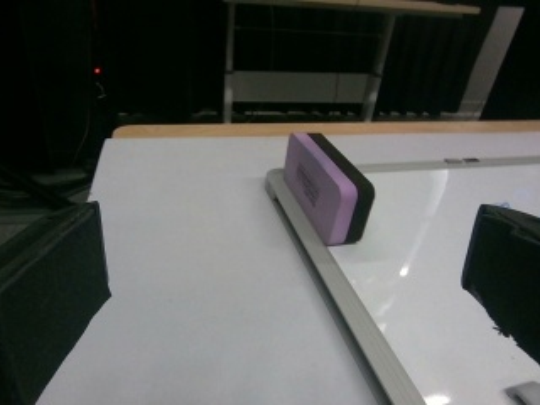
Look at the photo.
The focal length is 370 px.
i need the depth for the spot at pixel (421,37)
220.6 cm.
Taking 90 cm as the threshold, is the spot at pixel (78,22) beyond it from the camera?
Yes.
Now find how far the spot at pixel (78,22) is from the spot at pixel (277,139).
107.1 cm.
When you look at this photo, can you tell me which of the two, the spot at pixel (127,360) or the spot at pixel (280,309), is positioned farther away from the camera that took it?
The spot at pixel (280,309).
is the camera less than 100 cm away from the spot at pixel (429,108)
No.
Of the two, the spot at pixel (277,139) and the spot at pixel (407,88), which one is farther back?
The spot at pixel (407,88).
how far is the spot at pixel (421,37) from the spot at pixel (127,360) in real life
247.4 cm.
